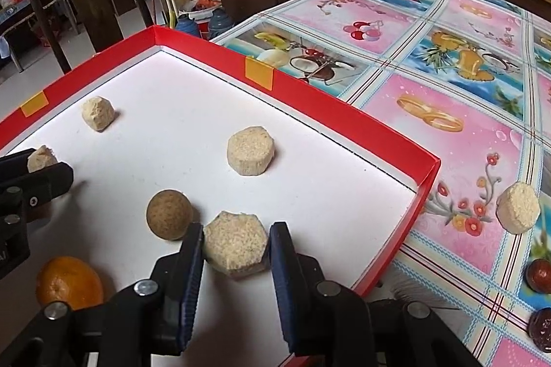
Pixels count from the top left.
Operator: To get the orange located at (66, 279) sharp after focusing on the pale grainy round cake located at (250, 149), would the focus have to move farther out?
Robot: No
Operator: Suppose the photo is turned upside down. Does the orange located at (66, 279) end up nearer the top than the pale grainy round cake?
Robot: Yes
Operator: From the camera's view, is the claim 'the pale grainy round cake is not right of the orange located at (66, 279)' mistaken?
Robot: Yes
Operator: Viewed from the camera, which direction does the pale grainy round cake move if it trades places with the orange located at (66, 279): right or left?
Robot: Left
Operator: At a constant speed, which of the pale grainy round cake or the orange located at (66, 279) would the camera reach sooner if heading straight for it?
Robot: The orange
